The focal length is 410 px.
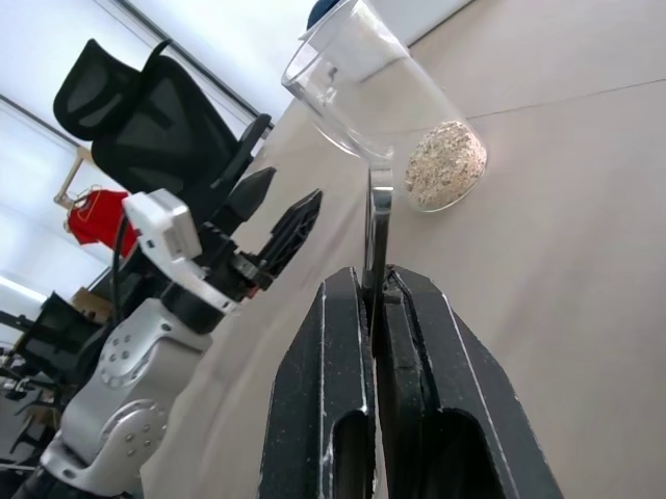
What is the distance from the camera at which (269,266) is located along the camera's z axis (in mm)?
293

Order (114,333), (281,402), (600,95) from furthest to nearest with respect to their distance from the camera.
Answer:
(114,333) > (600,95) > (281,402)

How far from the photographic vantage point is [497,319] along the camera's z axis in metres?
0.187

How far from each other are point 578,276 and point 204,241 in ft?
0.708

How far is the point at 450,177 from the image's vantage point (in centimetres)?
24.9

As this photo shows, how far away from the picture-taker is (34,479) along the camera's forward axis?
252 mm

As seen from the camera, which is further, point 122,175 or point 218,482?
point 122,175

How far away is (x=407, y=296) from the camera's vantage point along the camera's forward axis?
0.077m

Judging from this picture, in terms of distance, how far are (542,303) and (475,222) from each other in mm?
70

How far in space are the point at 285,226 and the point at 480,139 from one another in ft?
0.474

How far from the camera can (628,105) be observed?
20.1 centimetres

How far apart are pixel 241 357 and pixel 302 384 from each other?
0.264 m

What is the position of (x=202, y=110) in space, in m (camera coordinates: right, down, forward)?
(-0.327, -0.358, 1.070)

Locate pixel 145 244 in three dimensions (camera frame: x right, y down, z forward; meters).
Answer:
(-0.118, -0.002, 0.266)

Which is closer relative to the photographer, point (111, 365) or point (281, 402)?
point (281, 402)

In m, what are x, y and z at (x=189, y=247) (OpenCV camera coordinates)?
(-0.089, 0.000, 0.266)

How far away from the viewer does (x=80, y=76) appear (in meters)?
1.039

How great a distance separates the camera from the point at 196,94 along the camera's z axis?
104.3cm

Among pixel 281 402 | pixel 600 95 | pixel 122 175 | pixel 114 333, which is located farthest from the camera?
pixel 122 175

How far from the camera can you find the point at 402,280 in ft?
0.264

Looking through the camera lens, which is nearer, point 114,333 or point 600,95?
point 600,95

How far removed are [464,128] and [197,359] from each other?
241 millimetres
